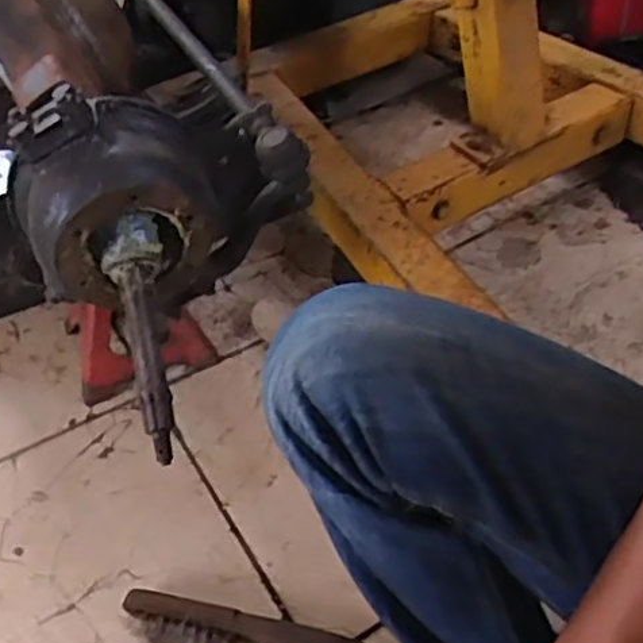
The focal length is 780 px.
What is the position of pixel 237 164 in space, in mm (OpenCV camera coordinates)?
(-121, -228, 1131)

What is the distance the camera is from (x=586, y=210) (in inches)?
46.18

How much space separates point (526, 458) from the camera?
1.406 ft

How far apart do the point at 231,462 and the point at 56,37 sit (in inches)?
20.87

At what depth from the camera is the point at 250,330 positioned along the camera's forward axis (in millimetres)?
1083

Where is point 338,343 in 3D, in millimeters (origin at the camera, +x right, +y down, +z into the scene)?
(10, 12, 430)

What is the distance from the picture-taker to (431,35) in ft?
4.518

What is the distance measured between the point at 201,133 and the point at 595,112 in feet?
1.790

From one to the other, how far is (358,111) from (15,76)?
695mm

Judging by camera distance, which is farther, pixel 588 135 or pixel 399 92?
pixel 399 92

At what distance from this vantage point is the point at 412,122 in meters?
1.397

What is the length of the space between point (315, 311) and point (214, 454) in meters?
0.524

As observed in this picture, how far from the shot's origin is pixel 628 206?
1.160 metres

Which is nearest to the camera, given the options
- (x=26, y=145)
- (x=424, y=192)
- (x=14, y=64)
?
(x=26, y=145)

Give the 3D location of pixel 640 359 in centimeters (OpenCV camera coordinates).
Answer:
(40.1, 4.8, 97.4)

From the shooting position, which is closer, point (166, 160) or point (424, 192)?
point (166, 160)

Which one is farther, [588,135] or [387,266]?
[588,135]

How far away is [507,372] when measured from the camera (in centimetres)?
43.3

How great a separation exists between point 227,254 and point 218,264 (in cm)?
1.4

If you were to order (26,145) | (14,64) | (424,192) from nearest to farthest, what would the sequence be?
1. (26,145)
2. (14,64)
3. (424,192)

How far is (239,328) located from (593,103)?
0.582 m

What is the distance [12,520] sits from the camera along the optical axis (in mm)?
887

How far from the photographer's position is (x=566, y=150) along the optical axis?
108.0cm
